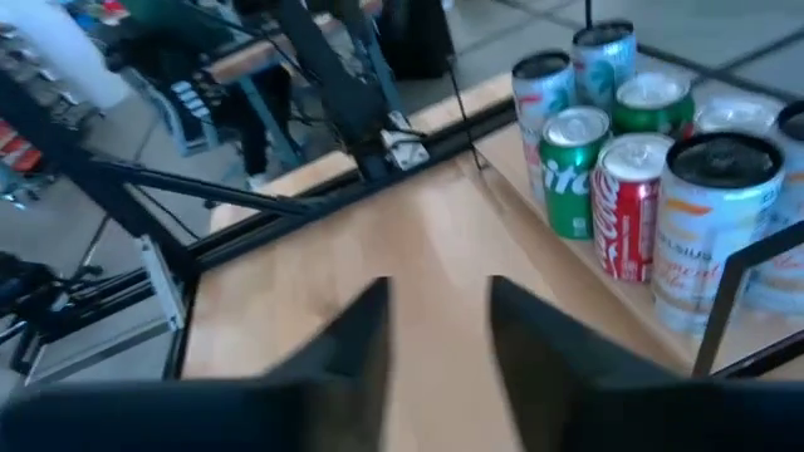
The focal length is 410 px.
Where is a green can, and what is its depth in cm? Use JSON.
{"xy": [575, 133], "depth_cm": 34.7}
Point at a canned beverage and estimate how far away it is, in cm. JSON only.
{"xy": [721, 173], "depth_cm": 23.0}
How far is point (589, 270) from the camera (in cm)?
44.4
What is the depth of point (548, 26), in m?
3.008
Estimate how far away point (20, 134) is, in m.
0.490
